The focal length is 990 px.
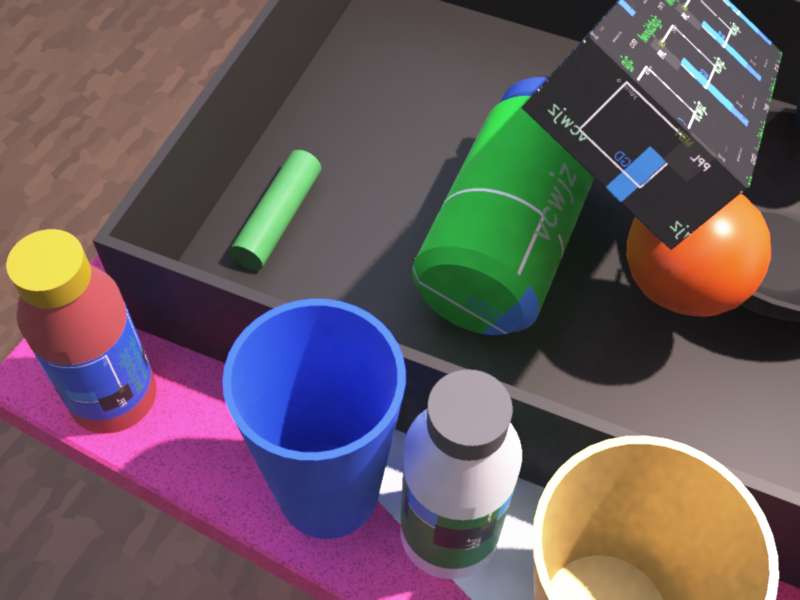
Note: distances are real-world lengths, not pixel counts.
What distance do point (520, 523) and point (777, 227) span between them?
228 mm

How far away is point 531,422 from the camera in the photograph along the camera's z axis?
422 mm

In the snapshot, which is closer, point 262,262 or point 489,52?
point 262,262

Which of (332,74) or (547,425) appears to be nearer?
(547,425)

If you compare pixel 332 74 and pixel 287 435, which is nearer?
pixel 287 435

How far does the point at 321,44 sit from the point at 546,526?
0.365m

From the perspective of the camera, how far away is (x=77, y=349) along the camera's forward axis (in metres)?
0.414

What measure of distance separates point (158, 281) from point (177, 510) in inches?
4.32

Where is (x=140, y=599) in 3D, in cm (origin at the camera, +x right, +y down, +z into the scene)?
(-27.6, 31.8, 104.9)

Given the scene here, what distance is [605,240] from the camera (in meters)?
0.545

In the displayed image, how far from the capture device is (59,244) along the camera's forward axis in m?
0.399

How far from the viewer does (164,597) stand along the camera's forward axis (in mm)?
1050

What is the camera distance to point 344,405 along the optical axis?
0.444 m

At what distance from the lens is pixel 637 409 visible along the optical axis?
0.489 meters

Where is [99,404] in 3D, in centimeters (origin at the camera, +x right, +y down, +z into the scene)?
(-13.9, 4.8, 45.6)

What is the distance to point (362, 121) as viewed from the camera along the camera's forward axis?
0.590 metres

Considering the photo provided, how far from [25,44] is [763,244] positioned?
133.8cm
